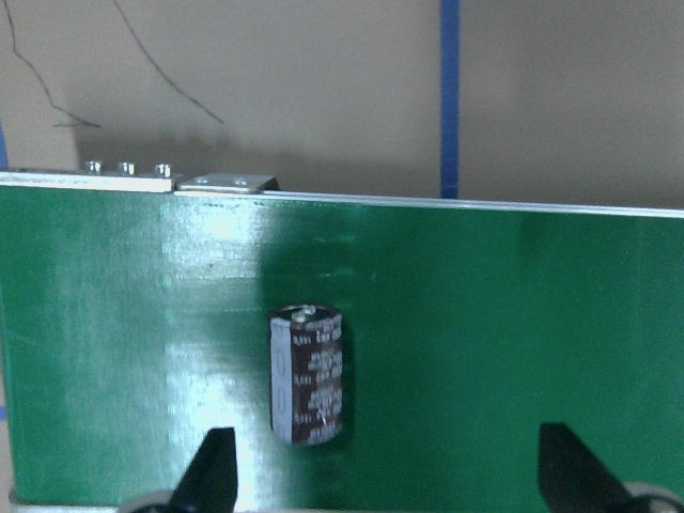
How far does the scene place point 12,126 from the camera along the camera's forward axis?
0.852 feet

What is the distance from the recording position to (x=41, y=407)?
21.7 cm

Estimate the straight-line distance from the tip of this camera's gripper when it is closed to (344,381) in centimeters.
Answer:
6.2

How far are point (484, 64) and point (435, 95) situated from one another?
3.0 cm

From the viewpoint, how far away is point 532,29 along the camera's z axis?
0.258 metres

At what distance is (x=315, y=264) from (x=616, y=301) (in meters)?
0.134

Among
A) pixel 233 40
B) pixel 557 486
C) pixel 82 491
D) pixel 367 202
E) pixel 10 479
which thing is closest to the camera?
pixel 557 486

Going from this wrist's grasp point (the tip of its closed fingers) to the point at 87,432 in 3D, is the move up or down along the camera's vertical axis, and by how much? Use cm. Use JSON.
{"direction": "down", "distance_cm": 2.1}

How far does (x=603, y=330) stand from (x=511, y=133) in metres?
0.114

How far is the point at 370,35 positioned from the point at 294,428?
0.643ft

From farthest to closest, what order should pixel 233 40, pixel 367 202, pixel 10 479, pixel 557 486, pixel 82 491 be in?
pixel 10 479 > pixel 233 40 > pixel 82 491 > pixel 367 202 > pixel 557 486

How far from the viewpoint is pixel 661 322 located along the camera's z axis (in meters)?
0.222

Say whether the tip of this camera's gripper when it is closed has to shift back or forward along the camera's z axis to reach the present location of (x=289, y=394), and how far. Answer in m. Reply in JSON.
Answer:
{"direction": "forward", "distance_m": 0.046}

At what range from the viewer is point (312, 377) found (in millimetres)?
206

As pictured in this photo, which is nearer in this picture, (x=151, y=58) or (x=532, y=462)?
(x=532, y=462)

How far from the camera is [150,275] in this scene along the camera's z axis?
207 mm

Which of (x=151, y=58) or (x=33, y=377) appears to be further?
(x=151, y=58)

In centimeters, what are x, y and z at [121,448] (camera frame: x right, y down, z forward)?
(-10.2, 8.7, 22.3)

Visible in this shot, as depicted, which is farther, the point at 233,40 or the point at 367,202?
the point at 233,40

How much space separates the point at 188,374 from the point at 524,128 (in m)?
0.212

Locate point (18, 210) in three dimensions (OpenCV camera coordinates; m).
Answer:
(-0.132, -0.018, 0.198)

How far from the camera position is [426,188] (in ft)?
0.896

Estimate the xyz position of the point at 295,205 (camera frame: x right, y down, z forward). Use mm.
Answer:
(-21, -21, 204)

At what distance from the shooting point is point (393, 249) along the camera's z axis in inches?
8.26

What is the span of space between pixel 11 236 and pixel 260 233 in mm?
100

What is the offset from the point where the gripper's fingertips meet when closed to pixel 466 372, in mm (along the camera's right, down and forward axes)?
(42, -6, 63)

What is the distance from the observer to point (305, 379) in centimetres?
20.5
